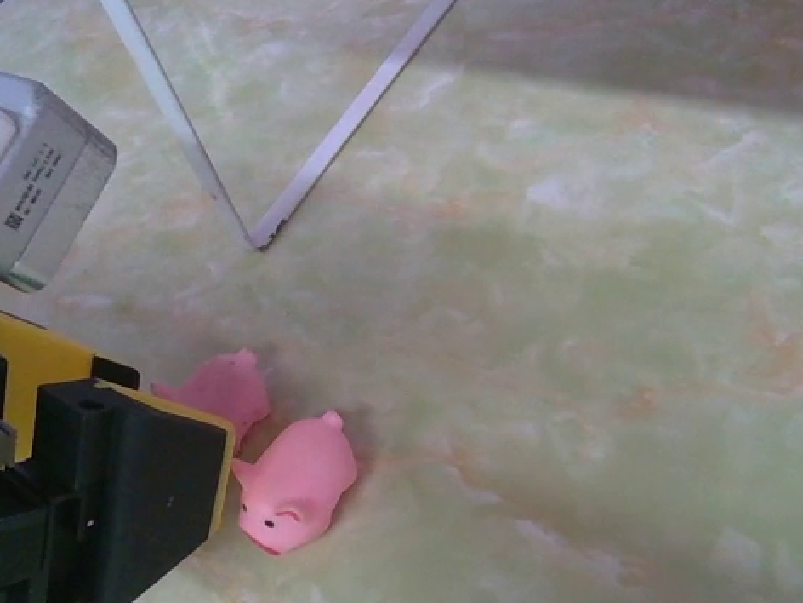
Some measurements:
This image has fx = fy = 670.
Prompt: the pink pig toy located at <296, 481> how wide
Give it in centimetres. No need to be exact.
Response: 4

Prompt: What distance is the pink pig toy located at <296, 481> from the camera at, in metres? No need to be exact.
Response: 0.21

